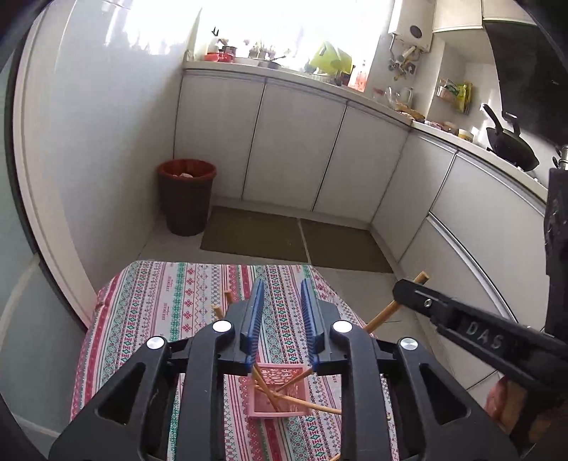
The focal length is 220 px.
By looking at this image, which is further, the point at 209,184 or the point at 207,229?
the point at 207,229

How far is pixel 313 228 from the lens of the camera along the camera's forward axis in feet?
4.120

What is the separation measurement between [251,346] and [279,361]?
1.118ft

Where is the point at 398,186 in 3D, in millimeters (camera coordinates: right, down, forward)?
(629, -251, 1069)

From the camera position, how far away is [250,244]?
1011mm

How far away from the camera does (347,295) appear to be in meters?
0.880

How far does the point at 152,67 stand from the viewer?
47.2 cm

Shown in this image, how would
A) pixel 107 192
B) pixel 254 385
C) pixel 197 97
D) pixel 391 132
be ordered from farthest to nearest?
pixel 391 132, pixel 197 97, pixel 107 192, pixel 254 385

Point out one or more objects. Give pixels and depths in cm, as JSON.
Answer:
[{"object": "pink basket", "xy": [284, 408], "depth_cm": 23.6}, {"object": "red bin", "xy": [186, 199], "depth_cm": 83.2}, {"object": "bench", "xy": [160, 305], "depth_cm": 36.9}]

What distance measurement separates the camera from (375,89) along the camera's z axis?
126.9 cm

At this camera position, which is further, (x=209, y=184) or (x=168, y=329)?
(x=209, y=184)

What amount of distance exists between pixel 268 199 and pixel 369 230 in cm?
67.8

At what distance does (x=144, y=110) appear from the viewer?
21.53 inches

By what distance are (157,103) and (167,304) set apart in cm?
72.8

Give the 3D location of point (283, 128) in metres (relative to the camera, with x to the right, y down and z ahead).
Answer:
(-0.001, -0.488, 0.952)

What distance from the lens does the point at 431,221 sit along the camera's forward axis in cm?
80.8

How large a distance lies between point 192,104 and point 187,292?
2.848 ft

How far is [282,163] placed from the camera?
105.7cm
